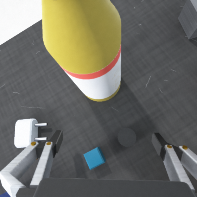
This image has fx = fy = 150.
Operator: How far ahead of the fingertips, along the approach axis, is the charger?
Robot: about 1.8 cm
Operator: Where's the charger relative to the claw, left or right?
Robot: left
